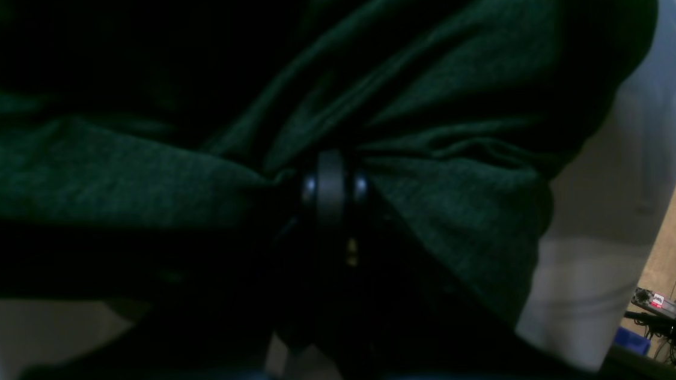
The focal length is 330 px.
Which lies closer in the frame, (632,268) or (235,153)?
(235,153)

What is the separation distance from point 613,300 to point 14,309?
0.879 ft

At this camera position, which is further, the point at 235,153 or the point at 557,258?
the point at 557,258

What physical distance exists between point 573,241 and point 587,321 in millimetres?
48

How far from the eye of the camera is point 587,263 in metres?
0.168

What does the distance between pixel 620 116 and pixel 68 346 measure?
253mm

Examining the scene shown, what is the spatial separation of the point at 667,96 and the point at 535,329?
0.136 m

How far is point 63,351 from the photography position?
0.364 ft

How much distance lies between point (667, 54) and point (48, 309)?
0.288 metres

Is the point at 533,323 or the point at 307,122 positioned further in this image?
the point at 533,323

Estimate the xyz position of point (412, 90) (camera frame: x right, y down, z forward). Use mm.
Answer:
(27, -36, 118)

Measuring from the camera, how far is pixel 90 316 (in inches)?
4.30

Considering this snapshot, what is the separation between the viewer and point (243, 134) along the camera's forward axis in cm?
11.0

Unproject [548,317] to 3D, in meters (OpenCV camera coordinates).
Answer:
(0.106, 0.064, 0.166)

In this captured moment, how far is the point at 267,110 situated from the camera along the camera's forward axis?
4.37 inches

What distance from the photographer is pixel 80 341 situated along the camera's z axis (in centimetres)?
11.1

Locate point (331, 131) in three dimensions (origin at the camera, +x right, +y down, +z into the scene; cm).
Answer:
(-0.2, -2.0, 11.2)

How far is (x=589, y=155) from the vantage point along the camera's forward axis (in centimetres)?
15.8

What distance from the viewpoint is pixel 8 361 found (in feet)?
0.353

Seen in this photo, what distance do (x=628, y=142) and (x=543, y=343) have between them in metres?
0.109

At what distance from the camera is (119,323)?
111 millimetres
